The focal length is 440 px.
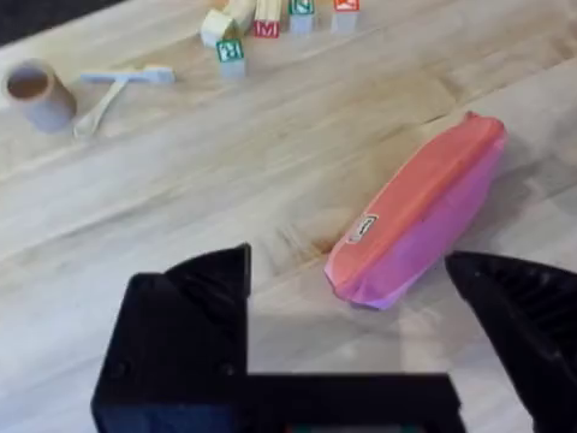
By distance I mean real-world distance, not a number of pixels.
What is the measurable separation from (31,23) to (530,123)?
1696 mm

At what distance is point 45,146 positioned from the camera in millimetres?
470

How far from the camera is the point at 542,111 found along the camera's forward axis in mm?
523

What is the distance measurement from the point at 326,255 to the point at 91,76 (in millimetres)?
336

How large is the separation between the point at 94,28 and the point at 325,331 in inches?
17.36

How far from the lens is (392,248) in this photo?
15.94 inches

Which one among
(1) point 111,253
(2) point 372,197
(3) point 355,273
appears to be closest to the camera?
(3) point 355,273

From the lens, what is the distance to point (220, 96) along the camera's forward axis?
1.640ft

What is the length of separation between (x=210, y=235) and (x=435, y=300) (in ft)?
0.79

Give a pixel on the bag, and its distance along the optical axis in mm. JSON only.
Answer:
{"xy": [416, 209], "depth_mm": 402}

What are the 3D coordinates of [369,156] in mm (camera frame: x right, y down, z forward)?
(89, -66, 495)

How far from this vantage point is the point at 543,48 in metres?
0.54

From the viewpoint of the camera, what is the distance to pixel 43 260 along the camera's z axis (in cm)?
43.9

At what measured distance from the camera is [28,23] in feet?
5.05

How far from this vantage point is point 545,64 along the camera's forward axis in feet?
1.77

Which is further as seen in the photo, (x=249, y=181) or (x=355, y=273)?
(x=249, y=181)

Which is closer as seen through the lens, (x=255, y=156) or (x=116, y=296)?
(x=116, y=296)

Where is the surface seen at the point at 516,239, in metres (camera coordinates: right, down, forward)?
(0.238, 0.025, 0.483)
